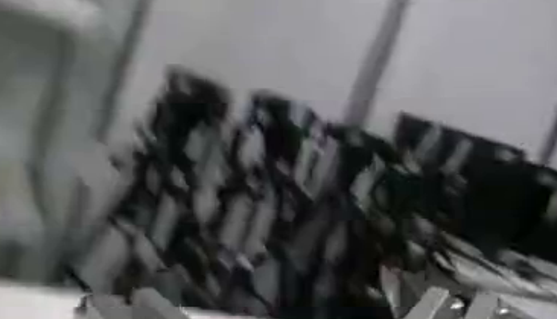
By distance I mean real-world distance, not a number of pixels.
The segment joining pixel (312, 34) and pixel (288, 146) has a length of 67 cm.
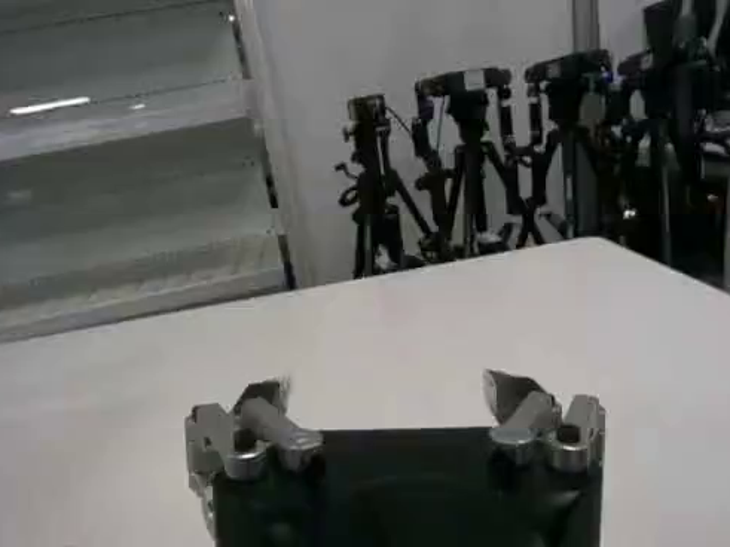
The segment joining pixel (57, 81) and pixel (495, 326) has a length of 136 cm.
